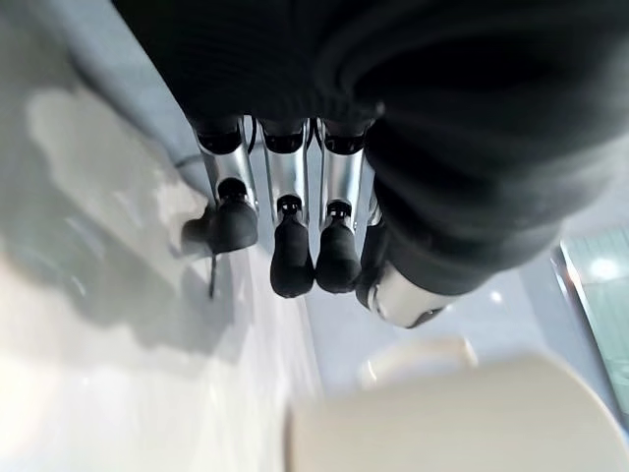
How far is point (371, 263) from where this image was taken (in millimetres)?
116

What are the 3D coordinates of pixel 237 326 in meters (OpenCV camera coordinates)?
(-0.036, 0.031, 0.132)

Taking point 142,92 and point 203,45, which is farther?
point 142,92

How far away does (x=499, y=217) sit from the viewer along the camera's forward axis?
6.2 centimetres

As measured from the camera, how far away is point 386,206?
0.265 ft

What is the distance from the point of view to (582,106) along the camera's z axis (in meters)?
0.04

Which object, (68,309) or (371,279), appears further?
(371,279)

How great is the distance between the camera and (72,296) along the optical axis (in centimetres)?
6.1

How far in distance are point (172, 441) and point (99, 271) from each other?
0.05 m

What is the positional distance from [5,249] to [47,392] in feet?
0.08

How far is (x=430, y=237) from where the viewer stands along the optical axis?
0.251 ft

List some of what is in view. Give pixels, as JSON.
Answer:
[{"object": "cup", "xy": [462, 414]}]

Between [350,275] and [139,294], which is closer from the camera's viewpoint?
[139,294]

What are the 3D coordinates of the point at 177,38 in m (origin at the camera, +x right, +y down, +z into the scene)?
(-0.030, -0.045, 0.064)

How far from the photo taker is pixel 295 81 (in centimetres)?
6.8

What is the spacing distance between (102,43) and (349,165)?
0.291 ft

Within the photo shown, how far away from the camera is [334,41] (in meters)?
0.05
